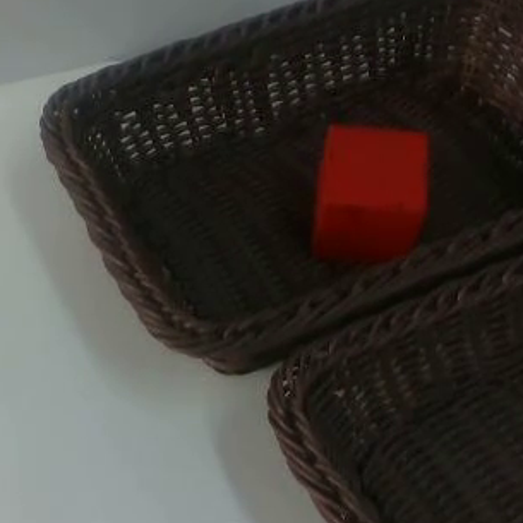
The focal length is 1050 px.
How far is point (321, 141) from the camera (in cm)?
60.4
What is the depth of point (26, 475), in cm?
50.5
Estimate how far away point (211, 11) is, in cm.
65.8
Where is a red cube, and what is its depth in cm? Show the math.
Position in the image: (371, 187)
Edge pixels: (317, 190), (426, 201)
Span in the image = √((426 - 317)² + (201 - 190)²) = 110 px
True span ≈ 5.2 cm
Depth = focal length · true span / span in the image = 1050 · 5.2 / 110 = 49.6 cm
